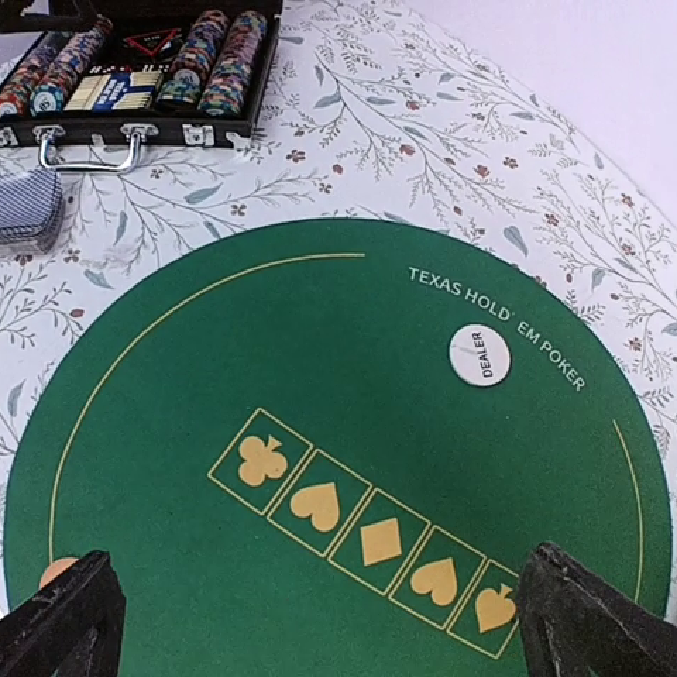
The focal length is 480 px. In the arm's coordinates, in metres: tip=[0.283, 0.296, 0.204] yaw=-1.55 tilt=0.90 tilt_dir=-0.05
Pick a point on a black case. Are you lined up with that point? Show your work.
Black case: at (188, 127)
Spot straight below the gripper: (295, 564)
Offset right in the image ≈ -0.091 m
Offset up in the image ≈ 0.332 m
Image right, in the arm's axes = (cos(yaw), sin(yaw)) = (cos(-1.55), sin(-1.55)) = (0.021, -1.000)
Image up, in the arm's axes = (-sin(yaw), cos(yaw)) = (1.000, 0.021)
Move = offset right * image right + offset up * image up = -0.091 * (0.021, -1.000) + 0.332 * (1.000, 0.021) = (0.330, 0.098) m
Target = tip + move = (0.283, 0.296) + (0.330, 0.098) = (0.613, 0.394) m
Distance to move = sqrt(0.330^2 + 0.098^2) = 0.344 m
Lined up (within 0.02 m)? 0.344 >= 0.02, so no
